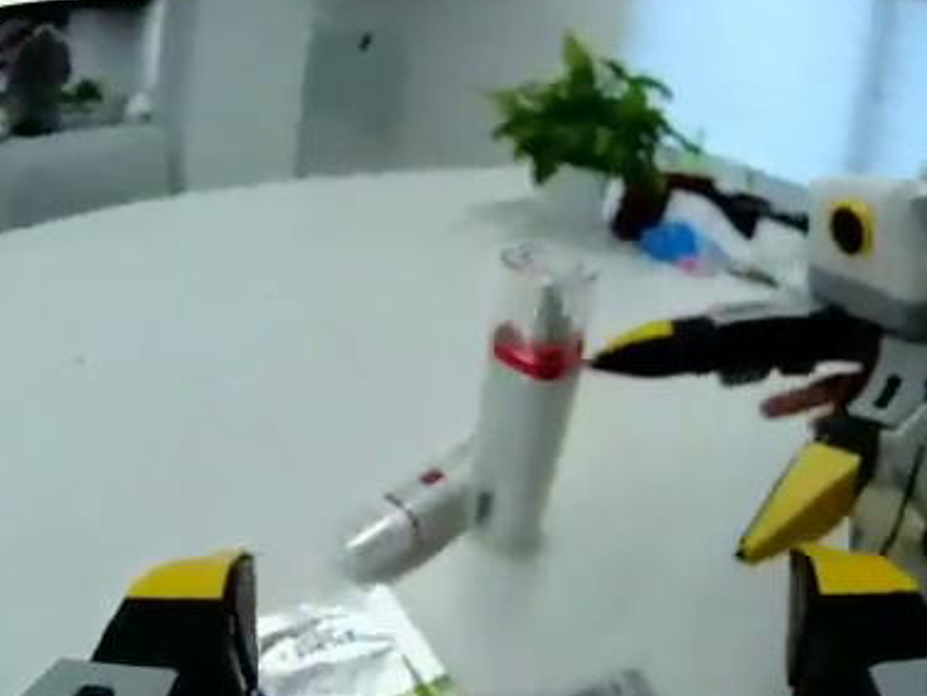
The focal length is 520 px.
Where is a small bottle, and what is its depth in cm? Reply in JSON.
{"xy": [539, 333], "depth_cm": 23.0}
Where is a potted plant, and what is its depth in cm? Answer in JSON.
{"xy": [588, 129], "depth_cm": 86.0}
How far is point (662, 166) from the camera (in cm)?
103.1
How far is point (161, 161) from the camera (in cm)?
92.2
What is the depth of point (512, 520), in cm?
26.8
